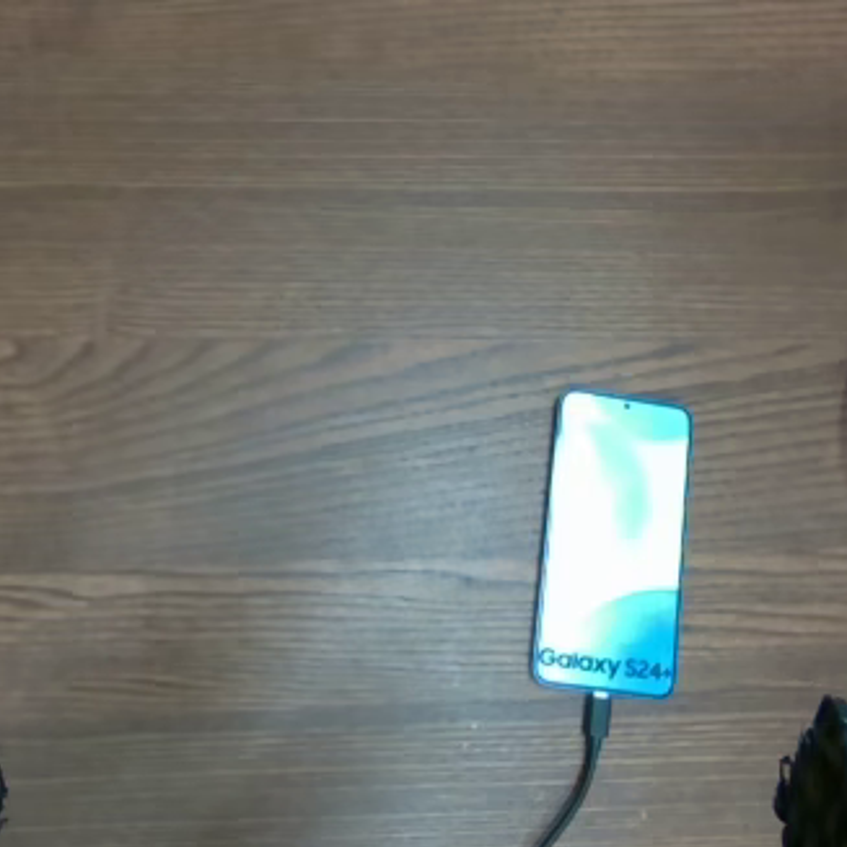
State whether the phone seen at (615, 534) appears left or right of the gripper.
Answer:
For the phone seen at (615, 534), it's right.
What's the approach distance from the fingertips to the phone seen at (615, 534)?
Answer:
32 centimetres ahead.
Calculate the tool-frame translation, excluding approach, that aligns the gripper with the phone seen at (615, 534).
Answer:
Move 11 centimetres right and 16 centimetres down.
